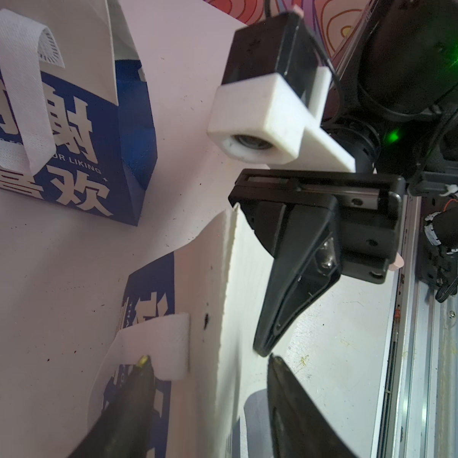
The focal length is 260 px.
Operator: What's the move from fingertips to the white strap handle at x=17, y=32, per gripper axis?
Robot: 11.2 cm to the left, 11.4 cm up, 11.9 cm forward
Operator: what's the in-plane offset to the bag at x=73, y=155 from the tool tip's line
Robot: 13.0 cm to the left, 3.3 cm up
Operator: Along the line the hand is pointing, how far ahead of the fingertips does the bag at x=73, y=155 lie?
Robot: 18.7 cm
